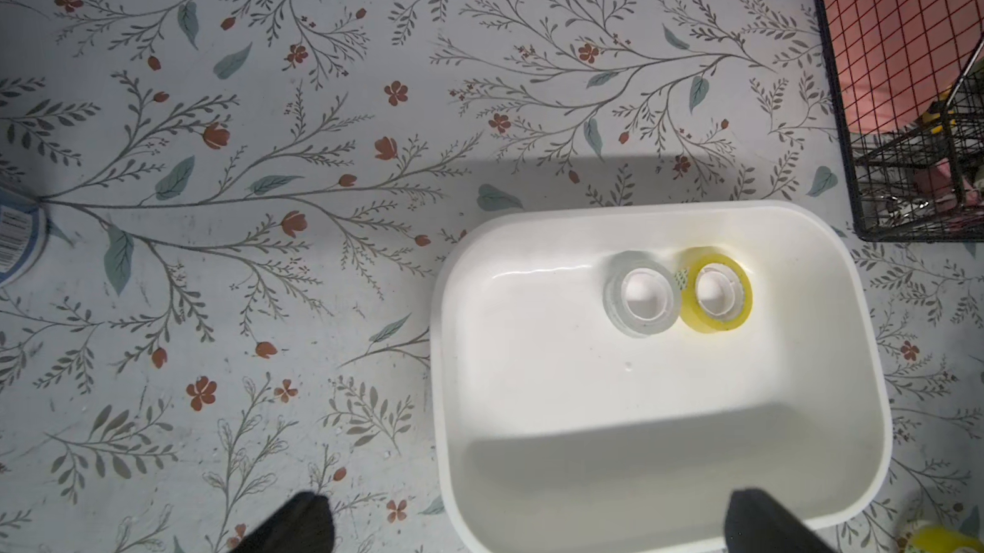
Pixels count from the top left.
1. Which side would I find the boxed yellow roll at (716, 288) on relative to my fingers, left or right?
Right
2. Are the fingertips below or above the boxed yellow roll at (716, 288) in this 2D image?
Below
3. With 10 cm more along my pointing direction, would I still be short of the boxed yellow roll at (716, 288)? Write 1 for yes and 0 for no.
1
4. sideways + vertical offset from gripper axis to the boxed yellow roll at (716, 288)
Right by 13.3 cm / down by 5.1 cm
